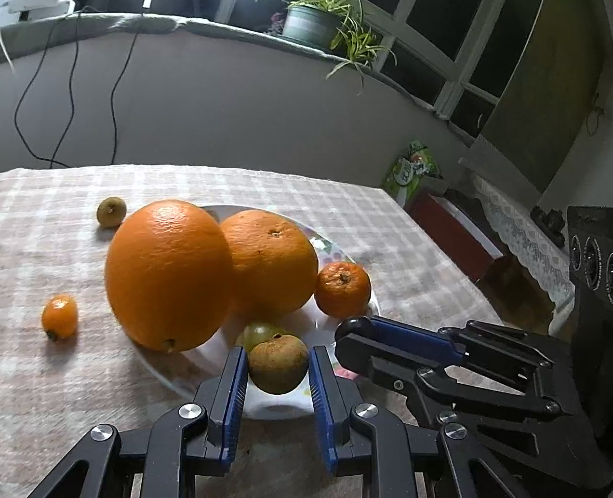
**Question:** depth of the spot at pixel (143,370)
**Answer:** 14.0 cm.

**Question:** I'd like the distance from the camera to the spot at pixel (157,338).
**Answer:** 10.9 cm.

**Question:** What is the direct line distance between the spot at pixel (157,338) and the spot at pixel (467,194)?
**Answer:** 133.2 cm.

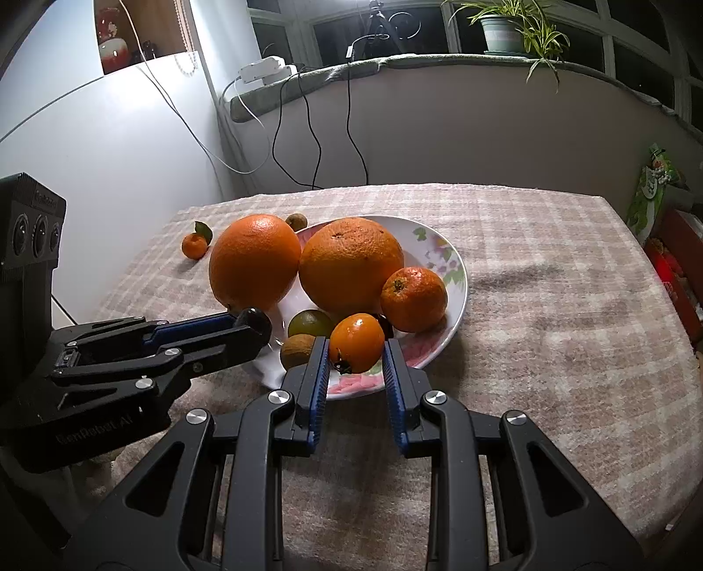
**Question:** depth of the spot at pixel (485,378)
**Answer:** 14.7 cm.

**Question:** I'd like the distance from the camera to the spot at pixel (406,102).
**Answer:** 49.9 cm.

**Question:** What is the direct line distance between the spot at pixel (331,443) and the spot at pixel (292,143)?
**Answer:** 66.0 cm.

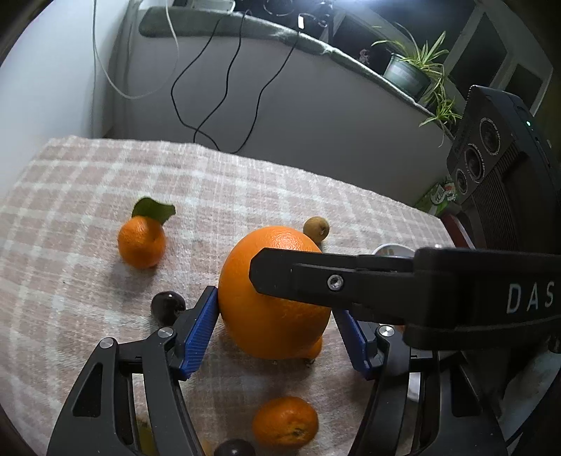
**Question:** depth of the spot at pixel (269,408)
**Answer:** 9.2 cm.

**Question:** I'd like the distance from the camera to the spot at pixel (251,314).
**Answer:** 9.3 cm.

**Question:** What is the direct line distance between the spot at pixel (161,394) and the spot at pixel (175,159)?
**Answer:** 23.1 cm.

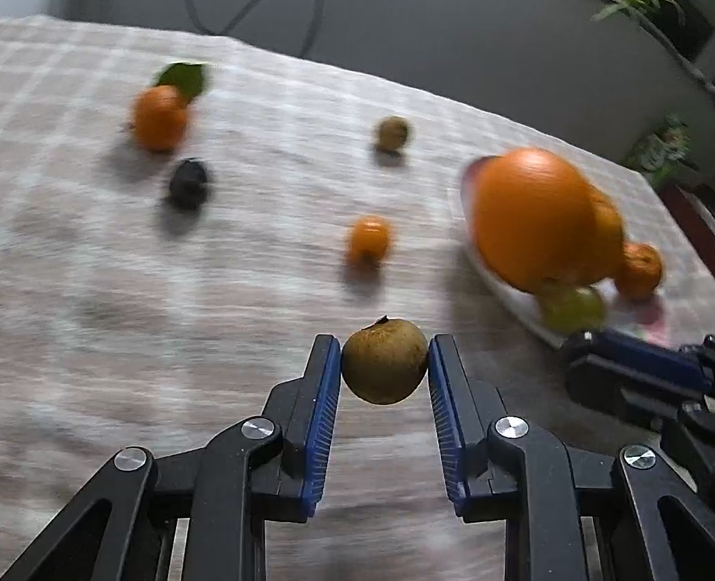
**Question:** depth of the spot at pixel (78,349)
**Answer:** 14.0 cm.

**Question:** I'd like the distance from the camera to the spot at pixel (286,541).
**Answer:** 12.9 cm.

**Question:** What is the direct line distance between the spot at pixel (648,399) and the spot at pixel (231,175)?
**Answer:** 22.5 cm.

